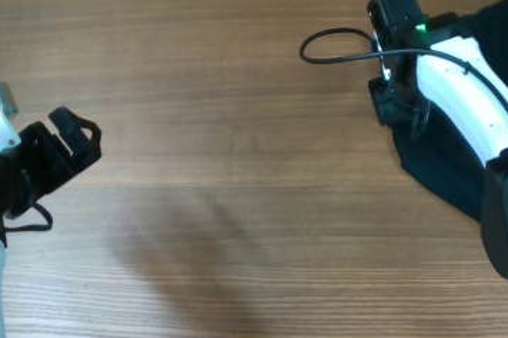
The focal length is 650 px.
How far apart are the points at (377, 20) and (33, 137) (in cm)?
41.6
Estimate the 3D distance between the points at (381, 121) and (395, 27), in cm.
14.9
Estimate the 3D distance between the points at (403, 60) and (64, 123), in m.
0.368
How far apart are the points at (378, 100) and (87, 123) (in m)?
0.374
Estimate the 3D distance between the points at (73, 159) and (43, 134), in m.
0.038
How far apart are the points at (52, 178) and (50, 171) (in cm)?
0.8
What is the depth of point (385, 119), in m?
0.880
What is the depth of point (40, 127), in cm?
66.8
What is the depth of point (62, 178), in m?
0.686
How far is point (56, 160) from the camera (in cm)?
67.9
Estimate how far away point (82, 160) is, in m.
0.698
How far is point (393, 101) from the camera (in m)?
0.877
